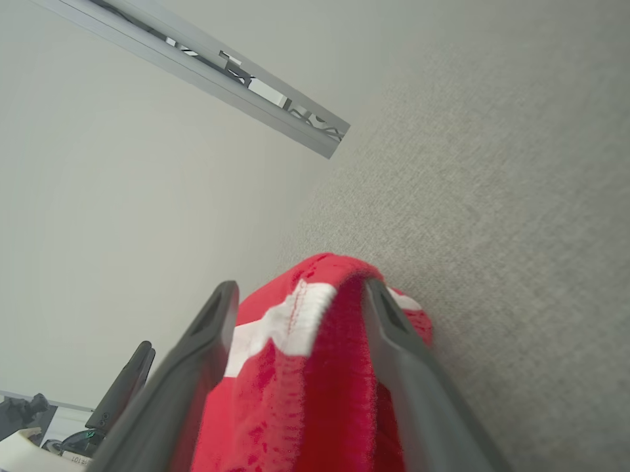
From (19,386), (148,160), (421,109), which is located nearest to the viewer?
(421,109)

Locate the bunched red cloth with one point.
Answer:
[304, 393]

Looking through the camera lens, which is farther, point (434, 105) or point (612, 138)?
point (434, 105)

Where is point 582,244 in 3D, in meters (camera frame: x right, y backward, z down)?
(0.073, -0.090, 0.002)

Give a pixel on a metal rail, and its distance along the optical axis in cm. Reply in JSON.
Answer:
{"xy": [243, 78], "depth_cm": 54.3}

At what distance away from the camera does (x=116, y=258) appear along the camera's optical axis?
0.650m

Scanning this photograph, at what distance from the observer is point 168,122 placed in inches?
21.47

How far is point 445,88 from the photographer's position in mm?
184

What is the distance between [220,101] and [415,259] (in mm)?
507

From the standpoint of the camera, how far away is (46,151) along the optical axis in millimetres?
530

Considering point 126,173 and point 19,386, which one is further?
point 19,386

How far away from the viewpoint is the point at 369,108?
0.956ft

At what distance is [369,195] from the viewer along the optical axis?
0.670 feet

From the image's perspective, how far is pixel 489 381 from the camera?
0.094m

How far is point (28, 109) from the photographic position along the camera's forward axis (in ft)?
1.628

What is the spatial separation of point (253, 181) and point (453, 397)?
59.0 centimetres

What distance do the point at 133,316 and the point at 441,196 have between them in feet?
2.579

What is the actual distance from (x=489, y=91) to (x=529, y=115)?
32 mm

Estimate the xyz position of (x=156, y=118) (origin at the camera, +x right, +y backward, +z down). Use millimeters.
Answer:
(-265, -539, -195)
